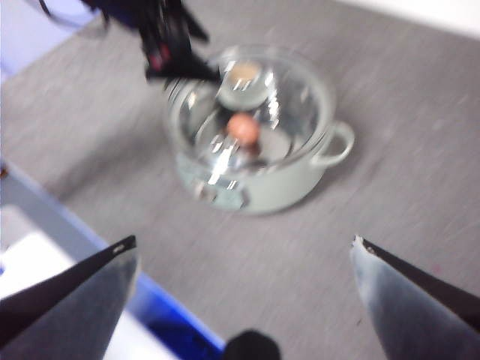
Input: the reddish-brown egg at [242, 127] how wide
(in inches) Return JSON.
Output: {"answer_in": 2.2}
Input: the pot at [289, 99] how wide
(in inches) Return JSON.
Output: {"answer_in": 9.9}
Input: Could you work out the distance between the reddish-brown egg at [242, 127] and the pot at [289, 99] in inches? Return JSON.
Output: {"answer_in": 3.7}
